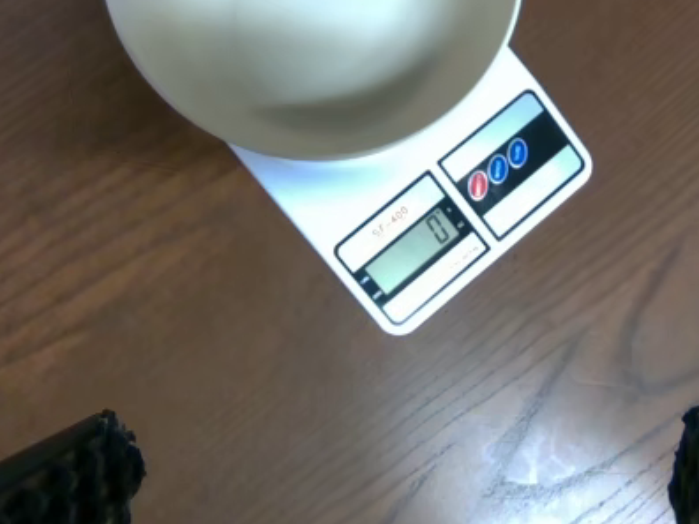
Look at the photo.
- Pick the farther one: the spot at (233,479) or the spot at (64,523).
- That would be the spot at (233,479).
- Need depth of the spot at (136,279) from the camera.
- I'd say 32.7 cm.
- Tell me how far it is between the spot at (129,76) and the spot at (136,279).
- 11.3 cm
